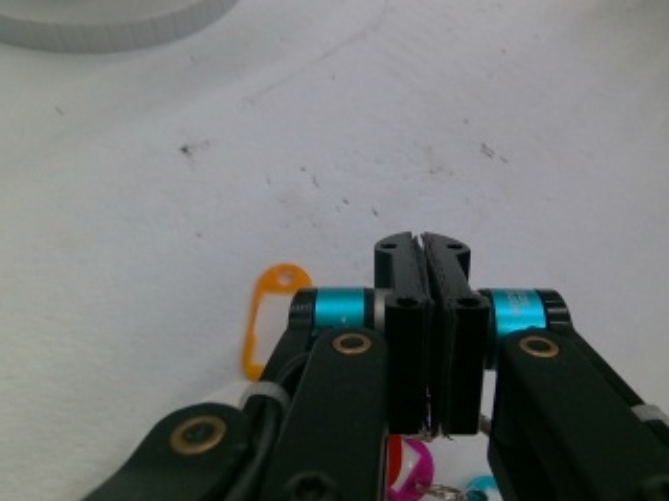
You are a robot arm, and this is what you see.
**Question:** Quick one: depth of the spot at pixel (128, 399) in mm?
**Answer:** ~159 mm

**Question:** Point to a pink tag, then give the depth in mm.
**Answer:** (410, 464), 157 mm

